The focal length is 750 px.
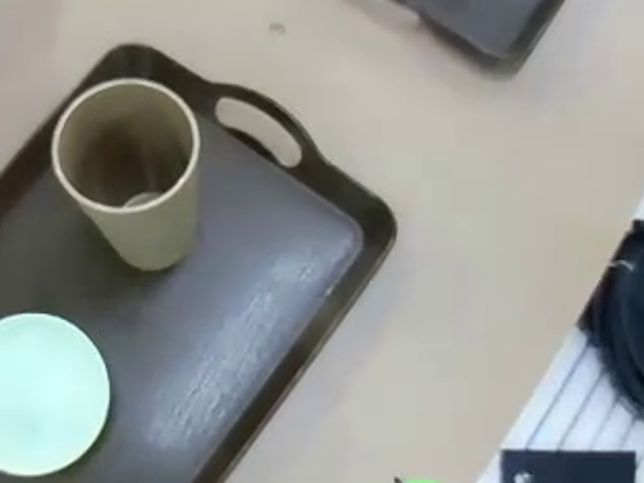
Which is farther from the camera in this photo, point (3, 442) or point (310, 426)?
point (310, 426)

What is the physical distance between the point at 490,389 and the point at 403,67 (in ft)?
0.950

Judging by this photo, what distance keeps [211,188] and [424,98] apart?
0.205 metres

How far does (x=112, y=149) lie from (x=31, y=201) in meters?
0.127

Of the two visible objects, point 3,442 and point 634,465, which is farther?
point 634,465

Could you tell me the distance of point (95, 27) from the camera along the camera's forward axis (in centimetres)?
64.0

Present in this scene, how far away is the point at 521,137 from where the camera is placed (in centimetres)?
65.2

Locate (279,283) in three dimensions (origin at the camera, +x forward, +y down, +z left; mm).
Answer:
(580, 33, 33)

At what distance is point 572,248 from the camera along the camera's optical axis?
24.61 inches

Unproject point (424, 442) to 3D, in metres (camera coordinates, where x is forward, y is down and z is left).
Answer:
(0.562, 0.154, -0.081)

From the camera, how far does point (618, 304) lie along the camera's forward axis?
29.61 inches

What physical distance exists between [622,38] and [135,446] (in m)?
0.596

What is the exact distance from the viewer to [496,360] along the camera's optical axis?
588mm

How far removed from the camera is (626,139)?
666 millimetres

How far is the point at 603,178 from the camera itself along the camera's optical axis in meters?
0.650

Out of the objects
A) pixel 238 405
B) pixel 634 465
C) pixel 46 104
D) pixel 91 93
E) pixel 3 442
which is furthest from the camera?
pixel 634 465

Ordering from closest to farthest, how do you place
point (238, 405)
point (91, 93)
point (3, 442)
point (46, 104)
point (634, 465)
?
point (91, 93)
point (3, 442)
point (238, 405)
point (46, 104)
point (634, 465)

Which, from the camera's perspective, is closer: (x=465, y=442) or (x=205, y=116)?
(x=465, y=442)

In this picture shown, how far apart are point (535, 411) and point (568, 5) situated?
16.08 inches

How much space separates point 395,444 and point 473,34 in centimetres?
37.7

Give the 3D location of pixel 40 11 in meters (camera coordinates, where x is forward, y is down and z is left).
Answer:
(0.641, -0.218, 0.257)

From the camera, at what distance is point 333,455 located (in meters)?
0.552

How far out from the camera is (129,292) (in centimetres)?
56.8
